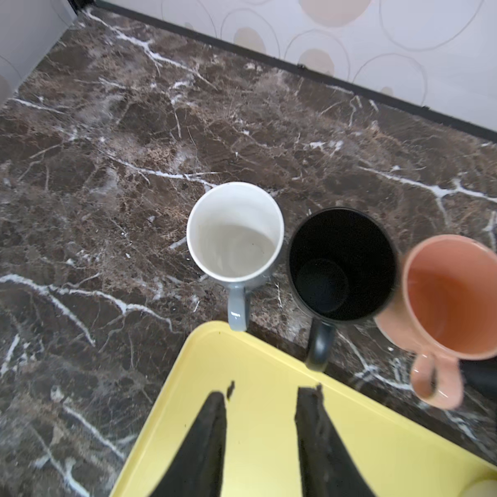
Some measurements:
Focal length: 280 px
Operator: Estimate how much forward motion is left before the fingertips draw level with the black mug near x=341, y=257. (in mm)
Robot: 196 mm or so.
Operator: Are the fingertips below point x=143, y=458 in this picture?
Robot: No.
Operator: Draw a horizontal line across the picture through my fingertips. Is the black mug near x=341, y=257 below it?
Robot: No.
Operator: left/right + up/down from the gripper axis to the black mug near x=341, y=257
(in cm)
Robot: The gripper should go 8.8 cm to the right and 5.6 cm down.
